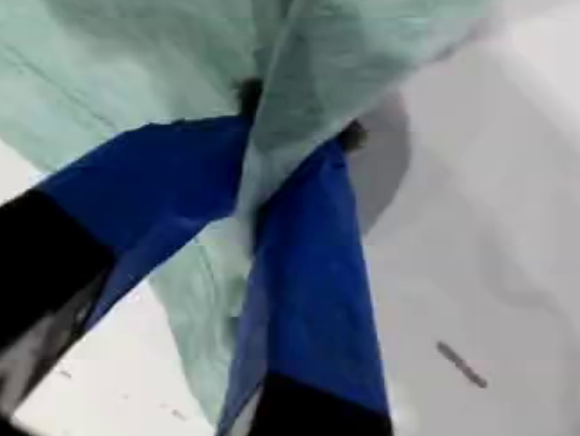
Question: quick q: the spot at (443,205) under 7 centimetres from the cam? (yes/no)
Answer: No

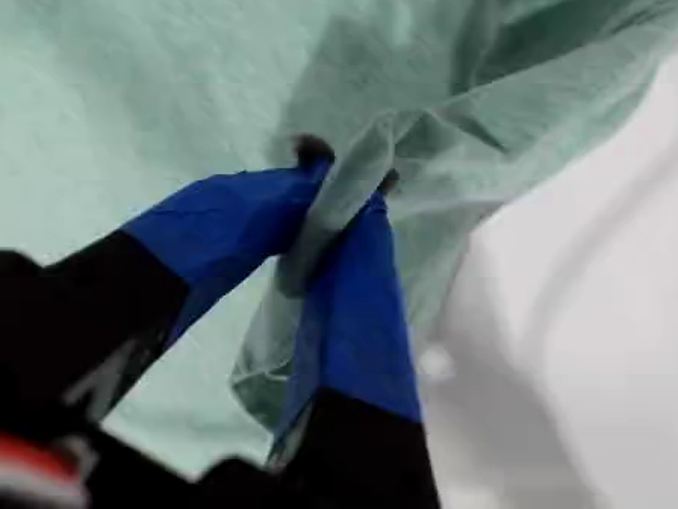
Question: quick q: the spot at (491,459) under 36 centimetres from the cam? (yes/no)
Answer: Yes

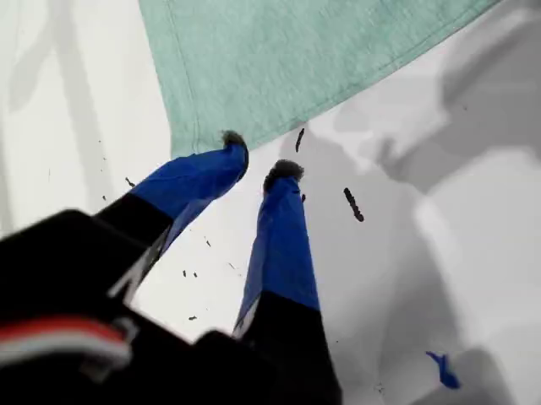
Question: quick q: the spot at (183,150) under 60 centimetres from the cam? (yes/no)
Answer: Yes

